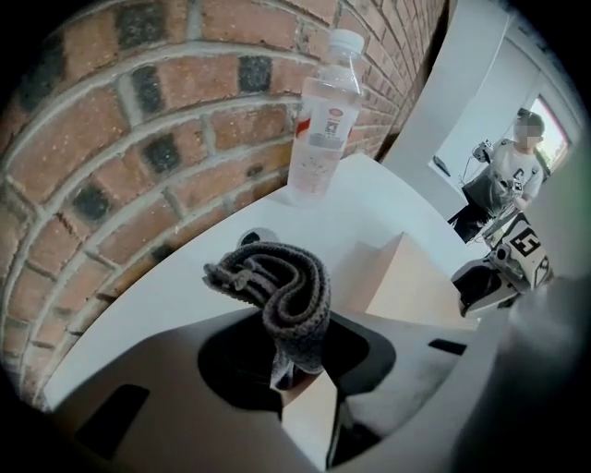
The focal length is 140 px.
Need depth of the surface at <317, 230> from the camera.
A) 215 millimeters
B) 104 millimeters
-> A)
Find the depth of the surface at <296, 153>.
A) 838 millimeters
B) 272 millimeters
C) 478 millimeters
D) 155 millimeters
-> D)
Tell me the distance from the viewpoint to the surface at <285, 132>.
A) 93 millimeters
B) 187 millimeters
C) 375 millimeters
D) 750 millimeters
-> B)
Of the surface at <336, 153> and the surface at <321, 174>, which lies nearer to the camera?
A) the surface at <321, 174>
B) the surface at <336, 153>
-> B)
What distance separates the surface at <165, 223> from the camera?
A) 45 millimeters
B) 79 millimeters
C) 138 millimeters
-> C)
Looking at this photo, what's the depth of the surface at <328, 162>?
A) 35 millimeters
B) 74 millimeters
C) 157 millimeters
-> C)
